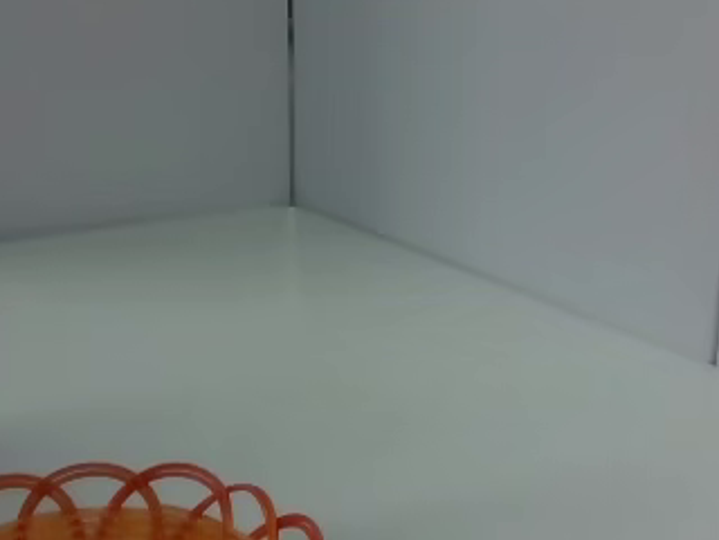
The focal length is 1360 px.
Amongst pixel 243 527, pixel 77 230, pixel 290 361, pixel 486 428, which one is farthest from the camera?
pixel 77 230

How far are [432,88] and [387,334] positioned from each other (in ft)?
0.575

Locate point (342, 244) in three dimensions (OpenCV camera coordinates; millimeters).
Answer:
(-11, -16, 869)

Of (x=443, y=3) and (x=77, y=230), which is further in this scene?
(x=77, y=230)

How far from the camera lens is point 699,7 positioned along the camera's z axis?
2.034ft

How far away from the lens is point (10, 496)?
19.72 inches

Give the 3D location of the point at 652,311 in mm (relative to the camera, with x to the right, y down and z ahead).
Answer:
(140, 21, 672)

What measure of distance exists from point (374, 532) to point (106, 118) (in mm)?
479

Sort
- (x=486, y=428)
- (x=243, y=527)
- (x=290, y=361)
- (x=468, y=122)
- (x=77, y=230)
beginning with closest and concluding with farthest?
(x=243, y=527)
(x=486, y=428)
(x=290, y=361)
(x=468, y=122)
(x=77, y=230)

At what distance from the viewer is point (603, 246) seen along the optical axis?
695 millimetres

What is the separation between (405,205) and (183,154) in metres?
0.169

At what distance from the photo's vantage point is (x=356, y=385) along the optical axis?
0.618 m

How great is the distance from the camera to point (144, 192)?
90.9 centimetres

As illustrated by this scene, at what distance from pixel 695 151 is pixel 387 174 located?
0.256 m

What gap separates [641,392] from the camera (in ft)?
2.008

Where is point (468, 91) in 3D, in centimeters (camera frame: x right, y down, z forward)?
(6.0, -9.9, 77.1)

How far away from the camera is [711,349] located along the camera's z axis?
25.35 inches

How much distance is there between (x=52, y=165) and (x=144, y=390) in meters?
0.308

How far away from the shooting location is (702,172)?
63.1cm

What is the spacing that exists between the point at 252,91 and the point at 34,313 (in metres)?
0.270

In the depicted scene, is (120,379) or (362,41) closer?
(120,379)

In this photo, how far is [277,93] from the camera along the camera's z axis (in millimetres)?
937

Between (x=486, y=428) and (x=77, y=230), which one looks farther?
(x=77, y=230)
